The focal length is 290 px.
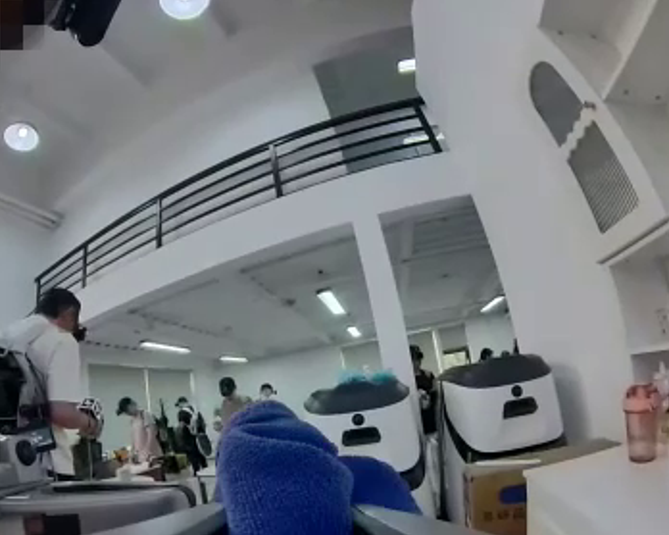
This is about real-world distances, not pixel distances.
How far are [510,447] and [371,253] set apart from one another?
1627 millimetres

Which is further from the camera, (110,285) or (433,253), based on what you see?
(433,253)

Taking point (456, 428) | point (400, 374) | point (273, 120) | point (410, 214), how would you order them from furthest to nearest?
1. point (273, 120)
2. point (410, 214)
3. point (400, 374)
4. point (456, 428)

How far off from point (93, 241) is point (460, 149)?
428.7 cm

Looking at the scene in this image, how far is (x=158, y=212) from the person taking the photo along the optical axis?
312.6cm

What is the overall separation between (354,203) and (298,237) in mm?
535

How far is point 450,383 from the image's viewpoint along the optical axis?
1312mm

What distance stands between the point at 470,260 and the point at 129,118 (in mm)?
5302

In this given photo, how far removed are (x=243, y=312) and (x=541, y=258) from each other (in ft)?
12.430

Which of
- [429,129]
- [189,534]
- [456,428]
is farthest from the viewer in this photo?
[429,129]

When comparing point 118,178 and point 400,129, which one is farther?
point 118,178

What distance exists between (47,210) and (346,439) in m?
5.695

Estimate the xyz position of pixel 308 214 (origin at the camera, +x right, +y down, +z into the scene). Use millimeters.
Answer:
(-211, -448, 2516)

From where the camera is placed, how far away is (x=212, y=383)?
5.366 meters

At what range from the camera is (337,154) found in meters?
2.982

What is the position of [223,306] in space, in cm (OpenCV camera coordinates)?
(-155.1, 50.9, 390.6)

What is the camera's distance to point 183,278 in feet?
8.431

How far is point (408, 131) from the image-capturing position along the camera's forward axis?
291.9 centimetres

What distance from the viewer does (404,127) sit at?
2.961 meters

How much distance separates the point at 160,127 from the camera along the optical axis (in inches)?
143.95

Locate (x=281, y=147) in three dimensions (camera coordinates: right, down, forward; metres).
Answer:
(-0.530, -1.299, 3.141)

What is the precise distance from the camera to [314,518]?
6.1cm

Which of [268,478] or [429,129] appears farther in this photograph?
[429,129]
